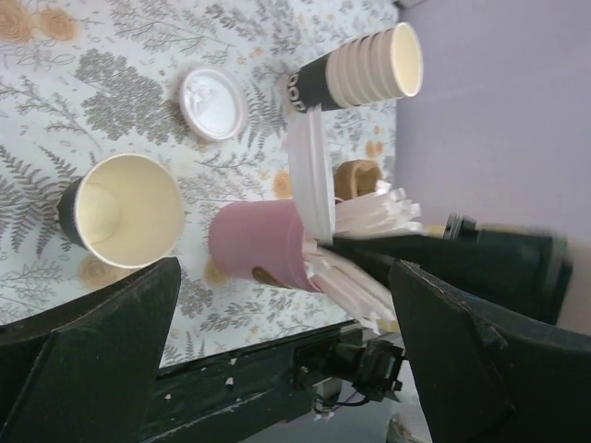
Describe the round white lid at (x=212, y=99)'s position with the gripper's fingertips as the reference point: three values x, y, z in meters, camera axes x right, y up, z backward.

[-0.093, 0.175, -0.301]

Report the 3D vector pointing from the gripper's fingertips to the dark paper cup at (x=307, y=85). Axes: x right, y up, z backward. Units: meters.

[0.028, 0.219, -0.371]

